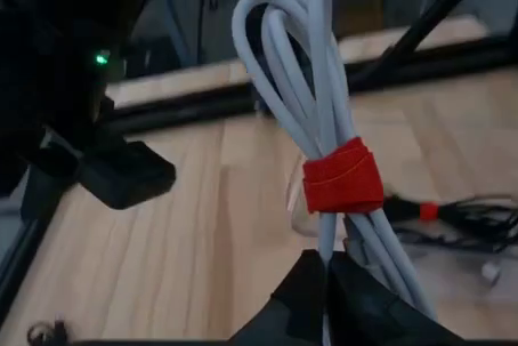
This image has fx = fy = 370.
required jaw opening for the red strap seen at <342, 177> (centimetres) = 2.0
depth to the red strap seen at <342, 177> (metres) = 0.096
